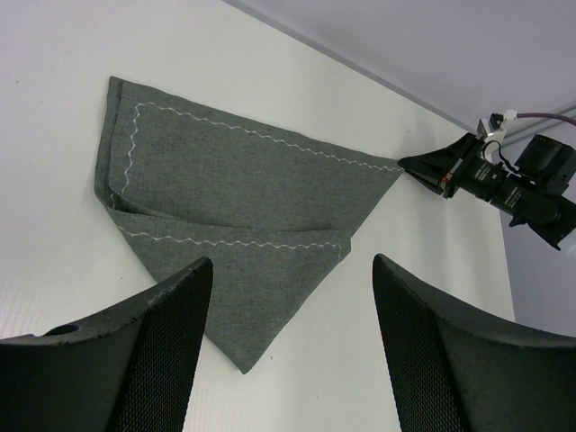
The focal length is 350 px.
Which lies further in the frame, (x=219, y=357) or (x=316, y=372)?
(x=316, y=372)

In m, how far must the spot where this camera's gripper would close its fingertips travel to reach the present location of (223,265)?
0.28

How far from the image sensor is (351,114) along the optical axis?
60.9 cm

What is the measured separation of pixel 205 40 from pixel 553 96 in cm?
69.2

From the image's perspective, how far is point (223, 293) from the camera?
1.324 feet

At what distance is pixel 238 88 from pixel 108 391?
0.48 m

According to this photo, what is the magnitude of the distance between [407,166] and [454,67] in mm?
226

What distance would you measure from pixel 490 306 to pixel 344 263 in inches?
14.36

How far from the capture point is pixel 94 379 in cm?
6.3

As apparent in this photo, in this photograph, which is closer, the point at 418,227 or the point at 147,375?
the point at 147,375

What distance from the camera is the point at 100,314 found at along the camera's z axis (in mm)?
88

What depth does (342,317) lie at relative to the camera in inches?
19.23

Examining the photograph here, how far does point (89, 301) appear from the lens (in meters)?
0.34

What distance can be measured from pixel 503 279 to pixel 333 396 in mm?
488

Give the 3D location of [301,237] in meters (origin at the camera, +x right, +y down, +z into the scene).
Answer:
(0.011, 0.026, 0.476)

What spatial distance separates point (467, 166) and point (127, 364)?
560 mm

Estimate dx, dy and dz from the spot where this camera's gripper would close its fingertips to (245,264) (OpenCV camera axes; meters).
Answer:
(-0.056, 0.037, 0.279)

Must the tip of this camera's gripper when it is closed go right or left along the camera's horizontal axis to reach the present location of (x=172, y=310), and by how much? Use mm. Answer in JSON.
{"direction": "left", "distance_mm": 33}

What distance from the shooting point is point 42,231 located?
0.33m

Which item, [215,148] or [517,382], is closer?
[517,382]

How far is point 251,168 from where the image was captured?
471 millimetres

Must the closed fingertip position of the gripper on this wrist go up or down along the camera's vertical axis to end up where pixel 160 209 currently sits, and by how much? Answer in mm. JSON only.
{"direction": "up", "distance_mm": 28}

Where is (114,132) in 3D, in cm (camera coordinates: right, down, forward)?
(-19.6, -9.3, 38.6)

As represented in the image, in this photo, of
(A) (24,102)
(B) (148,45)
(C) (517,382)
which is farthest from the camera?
(B) (148,45)

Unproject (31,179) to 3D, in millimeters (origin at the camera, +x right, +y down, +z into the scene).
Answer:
(-253, -37, 337)

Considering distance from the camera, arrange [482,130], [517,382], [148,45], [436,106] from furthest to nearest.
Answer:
[436,106], [482,130], [148,45], [517,382]

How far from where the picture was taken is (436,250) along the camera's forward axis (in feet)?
2.08
